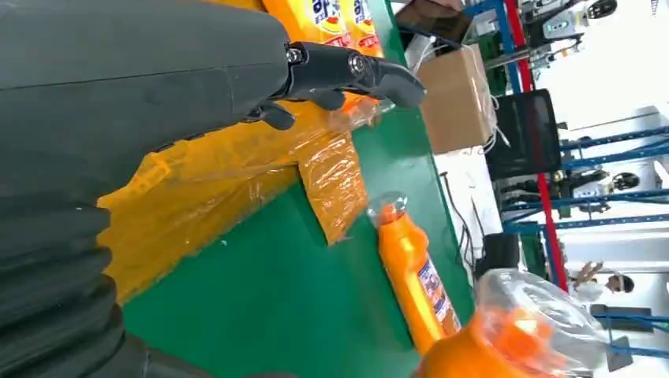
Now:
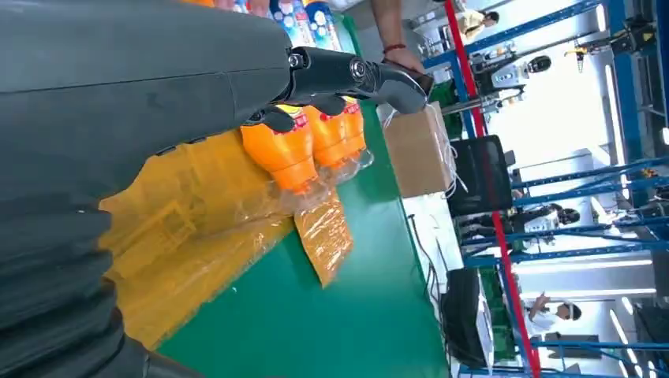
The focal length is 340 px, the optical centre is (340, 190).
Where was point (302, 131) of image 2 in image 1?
hidden
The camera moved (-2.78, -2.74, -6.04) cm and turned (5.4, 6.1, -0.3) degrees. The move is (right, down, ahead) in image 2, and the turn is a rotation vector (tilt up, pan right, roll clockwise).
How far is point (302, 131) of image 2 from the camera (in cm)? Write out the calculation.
Match in image 1: hidden, so can't triangulate
Estimated depth: about 37.5 cm
